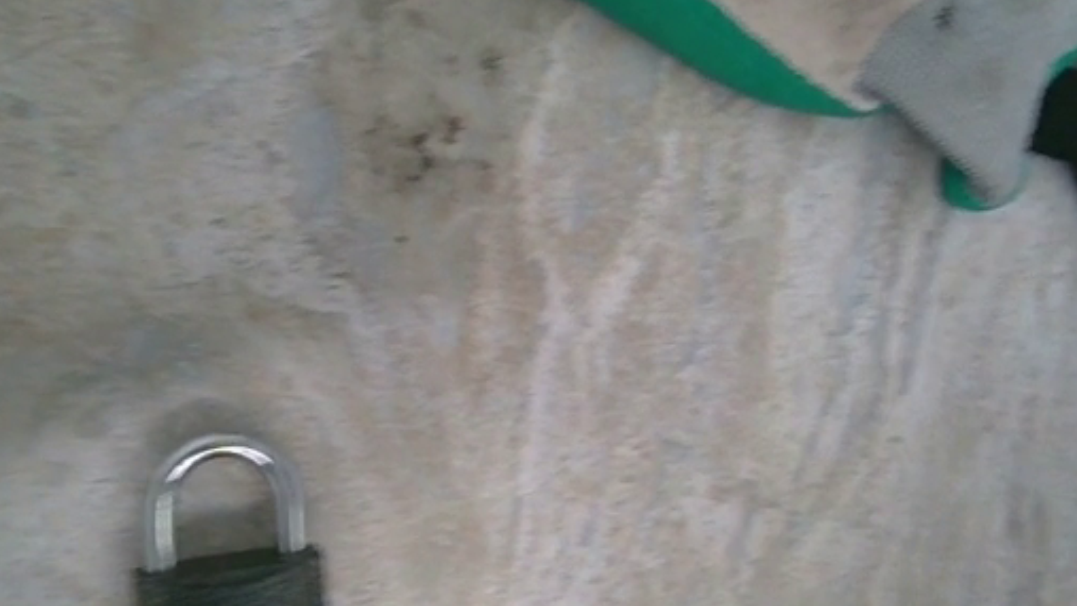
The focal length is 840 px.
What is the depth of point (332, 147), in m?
0.151
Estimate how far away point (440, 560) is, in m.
0.167
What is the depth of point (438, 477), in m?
0.166
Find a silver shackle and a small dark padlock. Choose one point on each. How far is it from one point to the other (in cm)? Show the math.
Silver shackle: pixel (158, 524), depth: about 14.4 cm
Small dark padlock: pixel (253, 604), depth: about 14.2 cm
Offset in the image plane: about 2.2 cm
Depth offset = 14.4 - 14.2 = 0.2 cm
Straight-line distance = sqrt(offset in the image plane^2 + depth offset^2) = sqrt(2.2^2 + 0.2^2) = 2.2 cm
